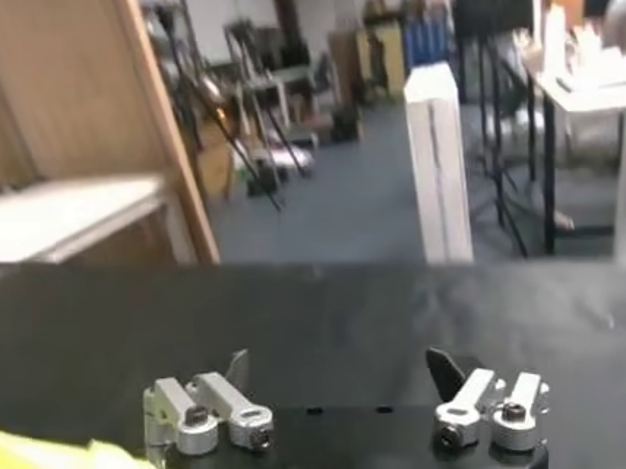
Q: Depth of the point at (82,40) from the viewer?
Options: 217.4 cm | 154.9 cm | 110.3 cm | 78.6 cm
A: 154.9 cm
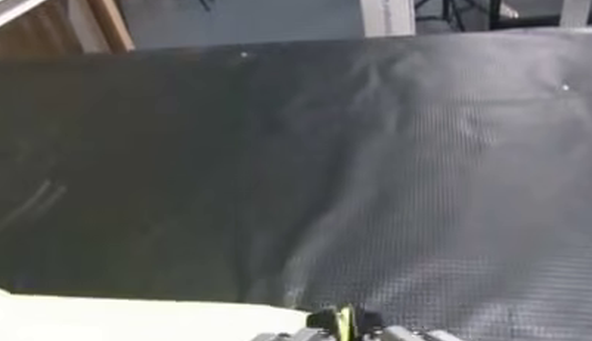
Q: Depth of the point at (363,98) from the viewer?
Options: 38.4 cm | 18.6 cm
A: 38.4 cm
